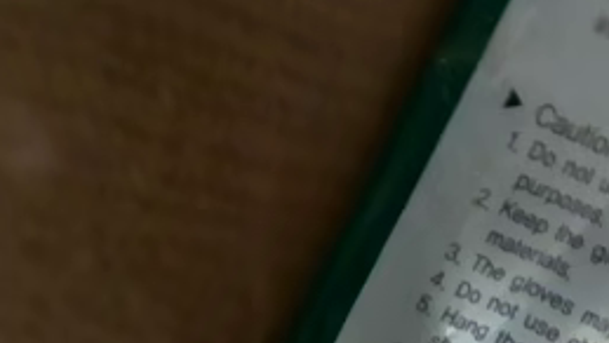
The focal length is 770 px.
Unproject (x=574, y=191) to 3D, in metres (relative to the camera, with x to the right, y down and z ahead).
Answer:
(0.029, 0.002, 0.085)

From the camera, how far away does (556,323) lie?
0.086 meters

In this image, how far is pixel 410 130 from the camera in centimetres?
8.6

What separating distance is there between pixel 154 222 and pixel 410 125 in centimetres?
3.2

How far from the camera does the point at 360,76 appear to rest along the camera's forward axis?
0.292 feet

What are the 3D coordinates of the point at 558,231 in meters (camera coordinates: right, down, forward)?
(0.028, 0.007, 0.085)

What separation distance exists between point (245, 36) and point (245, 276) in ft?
0.094

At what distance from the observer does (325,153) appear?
90mm

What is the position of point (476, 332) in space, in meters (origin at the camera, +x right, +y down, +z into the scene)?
(0.019, 0.018, 0.087)

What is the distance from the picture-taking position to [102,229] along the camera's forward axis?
0.088 m

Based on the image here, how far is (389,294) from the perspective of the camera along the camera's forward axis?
88mm

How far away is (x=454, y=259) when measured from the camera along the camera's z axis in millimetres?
86

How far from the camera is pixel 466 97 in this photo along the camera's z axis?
0.084 metres

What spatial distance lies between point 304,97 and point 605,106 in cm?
3.3

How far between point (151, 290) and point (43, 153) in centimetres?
2.1

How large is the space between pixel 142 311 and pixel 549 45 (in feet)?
0.181

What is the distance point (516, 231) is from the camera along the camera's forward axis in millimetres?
85

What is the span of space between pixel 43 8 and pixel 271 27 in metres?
0.025
